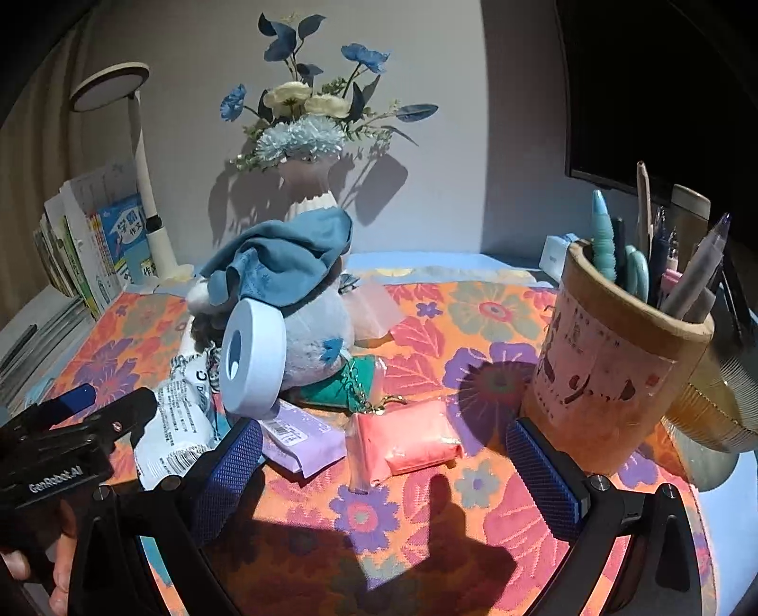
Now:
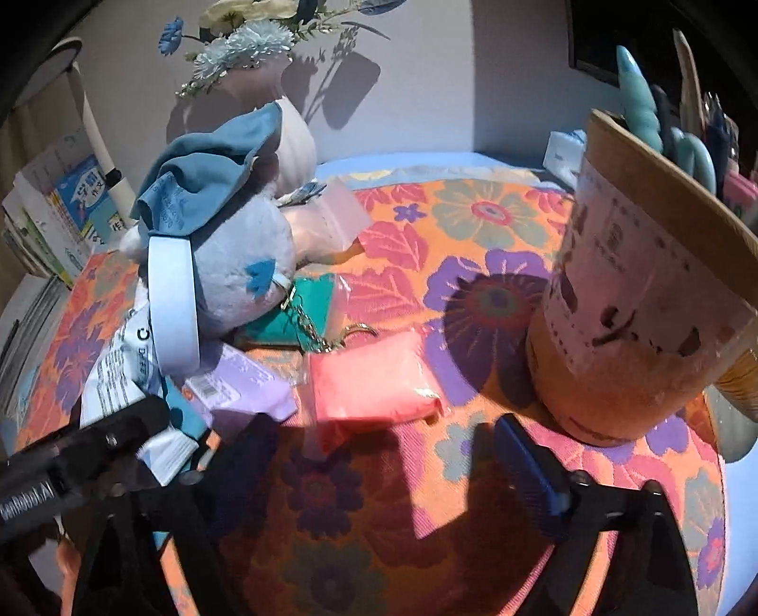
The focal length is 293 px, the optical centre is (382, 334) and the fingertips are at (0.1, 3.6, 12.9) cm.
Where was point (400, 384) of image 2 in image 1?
[432, 434]
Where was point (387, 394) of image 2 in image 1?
[423, 440]
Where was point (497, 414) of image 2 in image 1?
[499, 461]
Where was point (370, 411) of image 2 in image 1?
[411, 453]
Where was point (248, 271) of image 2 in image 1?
[324, 344]
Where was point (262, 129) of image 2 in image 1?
[335, 232]
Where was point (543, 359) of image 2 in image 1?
[533, 418]
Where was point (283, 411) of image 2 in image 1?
[338, 454]
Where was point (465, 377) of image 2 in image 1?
[475, 436]
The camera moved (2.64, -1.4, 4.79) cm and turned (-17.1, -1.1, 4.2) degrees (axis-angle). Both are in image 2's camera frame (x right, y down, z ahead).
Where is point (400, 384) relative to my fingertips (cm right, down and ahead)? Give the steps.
Match in image 1: (432, 434)
Lens distortion: too large to triangulate
Depth by eye ≈ 11.8 cm
Right of the camera = (x - centre x) × depth / focal length = (400 - 382) × 11.8 / 293 = 0.7 cm
Down from the camera = (y - centre y) × depth / focal length = (384 - 334) × 11.8 / 293 = 2.0 cm
Offset = (right, down, depth) - fingertips = (0.7, 2.0, 11.8) - (0.1, 3.6, 12.9) = (0.6, -1.6, -1.1) cm
Between the fingers? no
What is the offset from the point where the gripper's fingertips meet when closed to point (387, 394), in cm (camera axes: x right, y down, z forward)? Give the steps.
Match in image 1: (423, 440)
Lens distortion: too large to triangulate
Depth by eye ≈ 11.7 cm
Right of the camera = (x - centre x) × depth / focal length = (387 - 382) × 11.7 / 293 = 0.2 cm
Down from the camera = (y - centre y) × depth / focal length = (394 - 334) × 11.7 / 293 = 2.4 cm
Offset = (right, down, depth) - fingertips = (0.2, 2.4, 11.7) - (0.1, 3.6, 12.9) = (0.1, -1.2, -1.2) cm
Between the fingers? maybe
